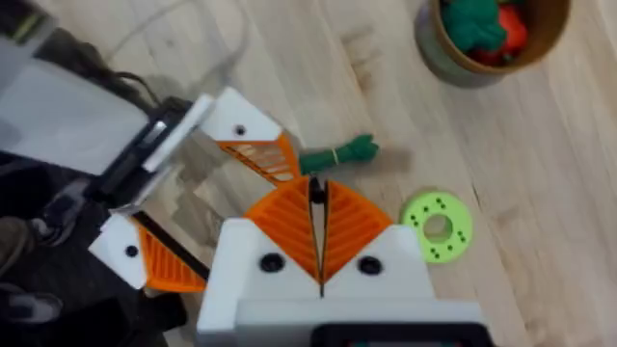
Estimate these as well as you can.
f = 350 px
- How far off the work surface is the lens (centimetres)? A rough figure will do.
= 45
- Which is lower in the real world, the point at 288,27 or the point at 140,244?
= point at 288,27
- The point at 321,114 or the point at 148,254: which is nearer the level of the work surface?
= point at 321,114
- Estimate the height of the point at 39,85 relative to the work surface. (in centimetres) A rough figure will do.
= 26
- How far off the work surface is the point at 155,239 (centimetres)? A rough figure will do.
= 16
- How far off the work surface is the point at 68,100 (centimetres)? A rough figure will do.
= 24
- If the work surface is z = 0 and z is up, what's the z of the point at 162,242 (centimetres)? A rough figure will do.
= 16
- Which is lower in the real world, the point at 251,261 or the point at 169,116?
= point at 169,116
